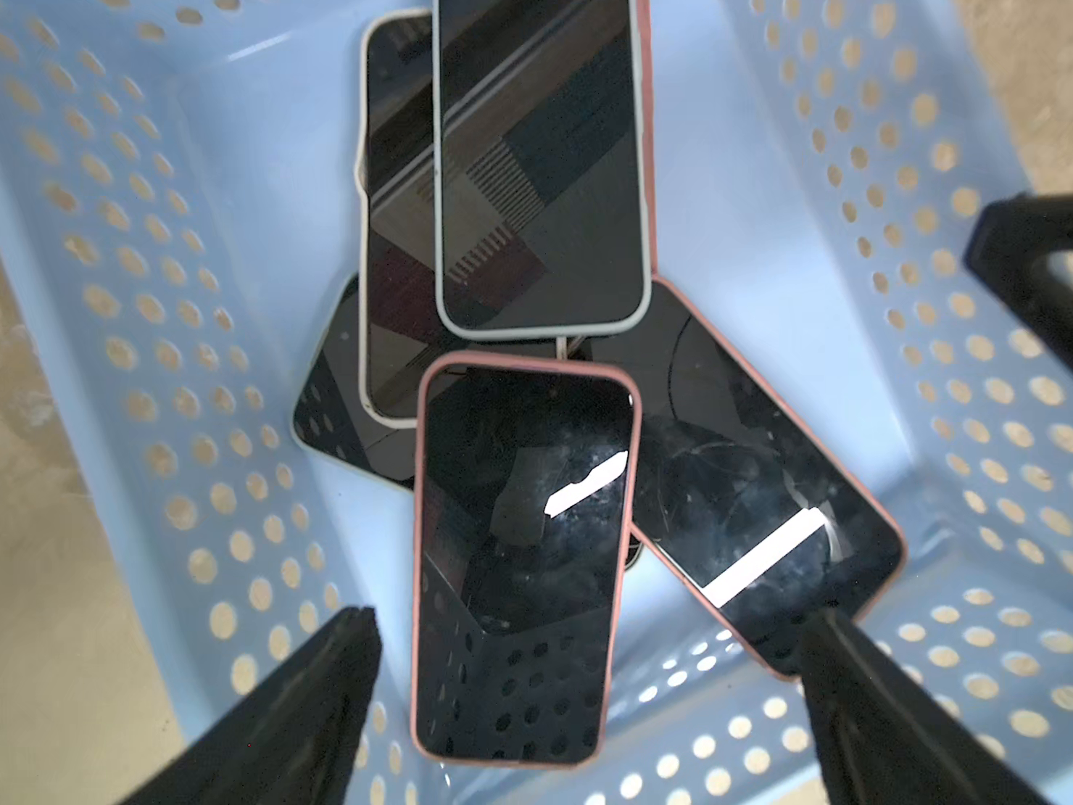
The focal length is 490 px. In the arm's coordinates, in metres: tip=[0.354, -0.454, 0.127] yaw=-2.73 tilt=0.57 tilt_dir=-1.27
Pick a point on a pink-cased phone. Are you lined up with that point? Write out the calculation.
Pink-cased phone: at (464, 359)
Spot straight below the gripper: (581, 535)
Gap right in the image ≈ -0.039 m
Gap up in the image ≈ 0.056 m
Image right, in the arm's axes = (cos(yaw), sin(yaw)) = (cos(-2.73), sin(-2.73)) = (-0.916, -0.400)
Image up, in the arm's axes = (-sin(yaw), cos(yaw)) = (0.400, -0.916)
Move = gap right * image right + gap up * image up = -0.039 * (-0.916, -0.400) + 0.056 * (0.400, -0.916) = (0.058, -0.036) m
Target = tip + move = (0.354, -0.454) + (0.058, -0.036) = (0.412, -0.490) m
Length of the move = sqrt(0.058^2 + (-0.036)^2) = 0.068 m
Lined up (within 0.02 m)? 0.068 >= 0.02, so no
